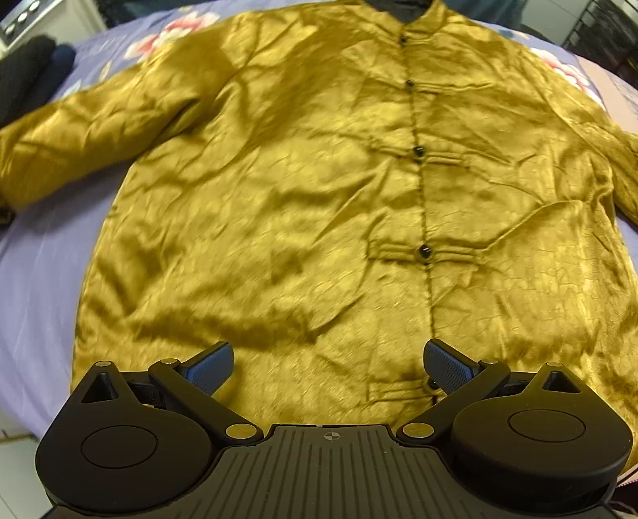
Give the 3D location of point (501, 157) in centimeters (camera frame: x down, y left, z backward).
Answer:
(-9.0, -15.6, -21.2)

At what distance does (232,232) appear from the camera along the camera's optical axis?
0.188 metres

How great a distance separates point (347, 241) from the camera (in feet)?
0.631

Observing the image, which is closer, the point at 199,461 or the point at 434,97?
the point at 199,461

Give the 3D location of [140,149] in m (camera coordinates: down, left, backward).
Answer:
(-0.097, 0.155, -0.215)

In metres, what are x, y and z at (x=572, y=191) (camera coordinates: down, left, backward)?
(-0.067, -0.236, -0.200)

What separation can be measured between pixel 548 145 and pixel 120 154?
396 mm

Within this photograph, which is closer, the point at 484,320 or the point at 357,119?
the point at 484,320

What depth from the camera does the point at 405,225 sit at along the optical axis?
0.196 meters

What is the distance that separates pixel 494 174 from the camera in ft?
0.681

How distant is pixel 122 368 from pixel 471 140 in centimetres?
32.5

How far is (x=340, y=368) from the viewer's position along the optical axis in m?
0.172

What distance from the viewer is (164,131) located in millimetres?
217

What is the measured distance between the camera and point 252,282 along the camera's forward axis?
0.183m

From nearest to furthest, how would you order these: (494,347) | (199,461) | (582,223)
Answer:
1. (199,461)
2. (494,347)
3. (582,223)

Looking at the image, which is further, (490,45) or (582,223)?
(490,45)

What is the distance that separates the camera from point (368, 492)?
0.041m

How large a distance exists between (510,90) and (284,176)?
0.261m

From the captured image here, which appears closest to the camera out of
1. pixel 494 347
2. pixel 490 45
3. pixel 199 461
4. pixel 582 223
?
pixel 199 461

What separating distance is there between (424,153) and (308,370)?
0.590ft

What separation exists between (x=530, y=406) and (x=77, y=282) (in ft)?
1.052

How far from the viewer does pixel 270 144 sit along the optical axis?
206 millimetres

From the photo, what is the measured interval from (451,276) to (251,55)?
28.9 centimetres
